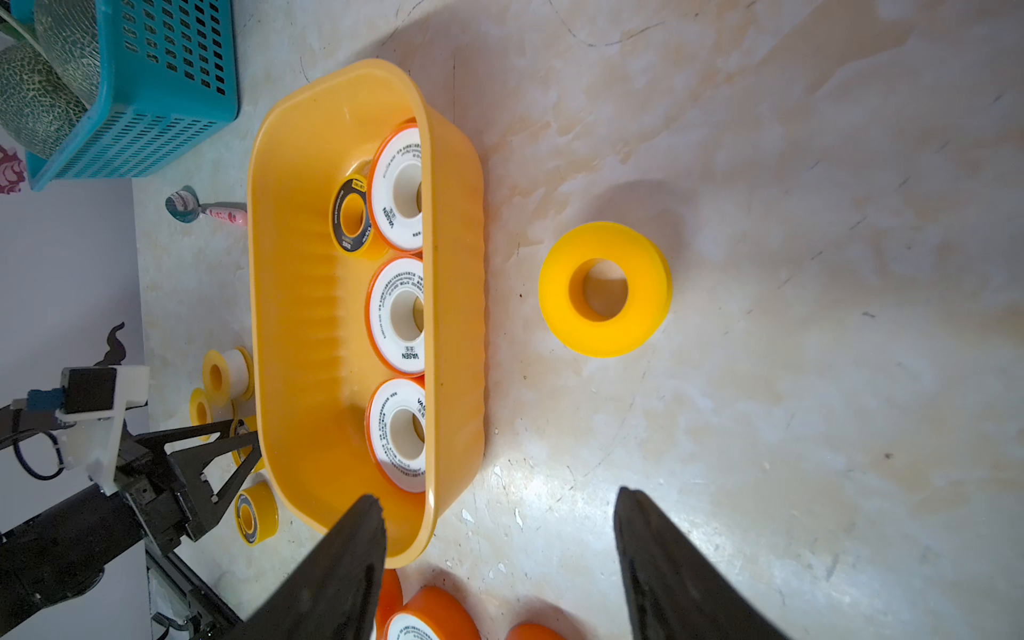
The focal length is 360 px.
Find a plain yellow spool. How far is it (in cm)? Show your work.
Position in the image: (599, 336)
Edges: (546, 257), (661, 323)
Size in pixels = √((661 − 546)² + (323 − 257)²) = 133 px
Actual size ≈ 5.8 cm
Depth = focal length × actual size ÷ size in pixels = 360 × 5.8 ÷ 133 = 15.7 cm
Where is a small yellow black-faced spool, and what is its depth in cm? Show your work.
Position in the image: (357, 238)
Edges: (342, 184), (364, 257)
Size in pixels = √((364 − 342)² + (257 − 184)²) = 76 px
Actual size ≈ 5.7 cm
Depth = focal length × actual size ÷ size in pixels = 360 × 5.7 ÷ 76 = 27.0 cm
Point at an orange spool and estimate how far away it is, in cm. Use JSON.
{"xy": [432, 616], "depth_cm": 23.9}
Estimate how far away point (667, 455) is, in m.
0.177
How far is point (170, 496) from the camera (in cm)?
28.8
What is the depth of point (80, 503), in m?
0.270
